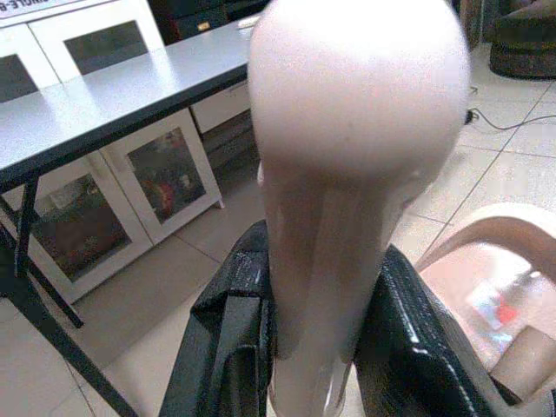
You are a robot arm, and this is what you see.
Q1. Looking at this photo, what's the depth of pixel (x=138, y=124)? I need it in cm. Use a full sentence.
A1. From the viewpoint of this photo, pixel (x=138, y=124) is 52.0 centimeters away.

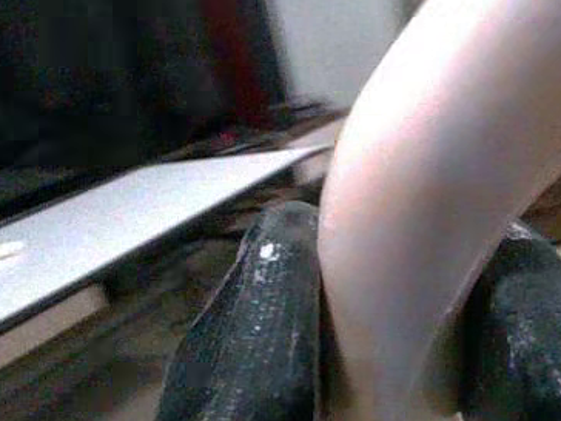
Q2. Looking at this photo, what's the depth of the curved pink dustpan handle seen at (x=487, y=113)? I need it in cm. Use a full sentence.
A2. From the viewpoint of this photo, the curved pink dustpan handle seen at (x=487, y=113) is 5.6 centimeters away.

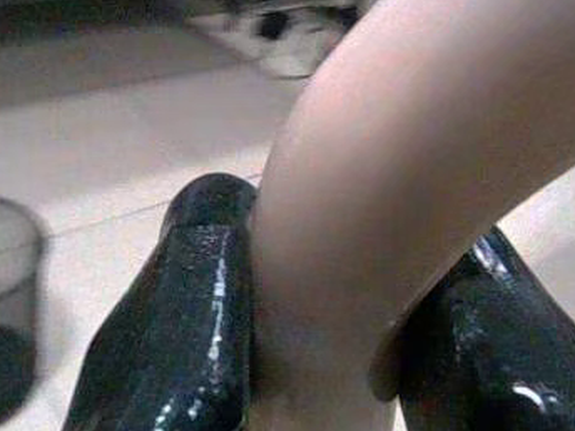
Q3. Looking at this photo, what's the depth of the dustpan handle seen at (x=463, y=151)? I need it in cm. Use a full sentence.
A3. From the viewpoint of this photo, the dustpan handle seen at (x=463, y=151) is 5.7 centimeters away.

